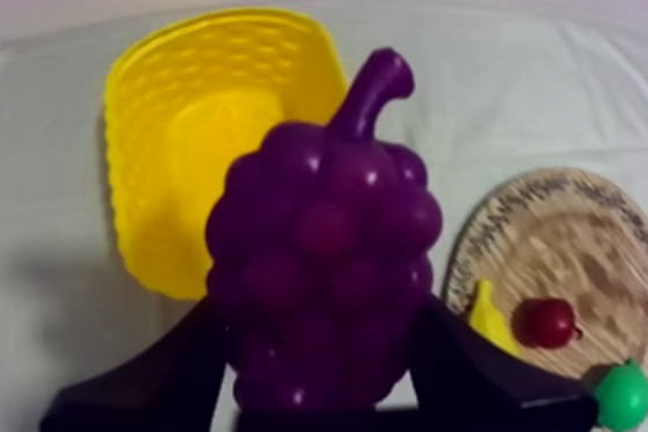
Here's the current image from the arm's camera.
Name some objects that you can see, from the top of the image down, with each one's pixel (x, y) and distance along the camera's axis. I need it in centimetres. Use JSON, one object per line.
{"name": "yellow plastic basket", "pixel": [193, 97], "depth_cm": 43.0}
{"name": "yellow toy banana", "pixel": [485, 318], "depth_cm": 36.5}
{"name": "red toy fruit", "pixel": [549, 323], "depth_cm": 35.8}

